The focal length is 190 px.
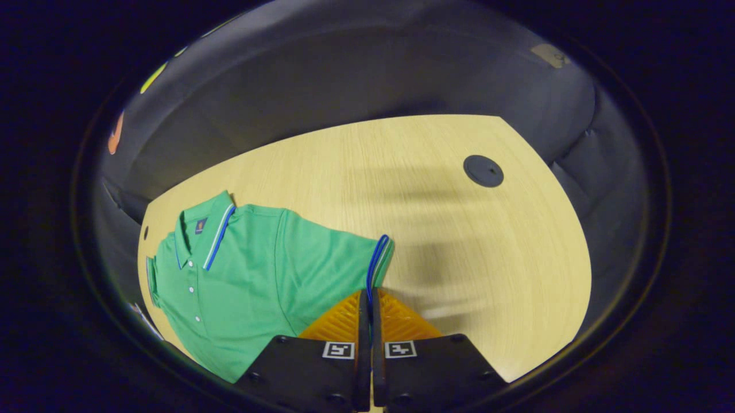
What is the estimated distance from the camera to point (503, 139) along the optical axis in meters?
0.221

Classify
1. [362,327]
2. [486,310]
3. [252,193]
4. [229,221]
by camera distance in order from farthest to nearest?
[252,193] → [229,221] → [486,310] → [362,327]

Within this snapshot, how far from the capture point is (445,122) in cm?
24.9

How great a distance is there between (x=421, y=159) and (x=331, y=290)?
0.620ft

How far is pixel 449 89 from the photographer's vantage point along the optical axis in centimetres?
21.5

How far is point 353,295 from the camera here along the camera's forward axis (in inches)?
4.99

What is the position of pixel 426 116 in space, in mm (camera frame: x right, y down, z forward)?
(97, -179, 260)

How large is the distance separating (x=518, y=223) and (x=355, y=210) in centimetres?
18.0

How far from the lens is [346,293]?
0.141 m

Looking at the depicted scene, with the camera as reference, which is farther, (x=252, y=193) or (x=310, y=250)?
(x=252, y=193)

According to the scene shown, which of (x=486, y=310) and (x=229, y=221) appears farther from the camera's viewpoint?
(x=229, y=221)

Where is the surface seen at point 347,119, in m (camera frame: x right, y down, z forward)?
(-0.034, -0.170, 0.265)

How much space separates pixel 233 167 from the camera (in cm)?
25.0

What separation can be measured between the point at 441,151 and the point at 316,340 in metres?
0.247

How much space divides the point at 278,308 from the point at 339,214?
0.122 metres

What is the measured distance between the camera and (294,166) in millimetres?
226

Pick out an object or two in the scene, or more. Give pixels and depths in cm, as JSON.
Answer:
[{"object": "sleeve cuff", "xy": [376, 264], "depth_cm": 14.9}]

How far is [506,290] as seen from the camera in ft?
0.392
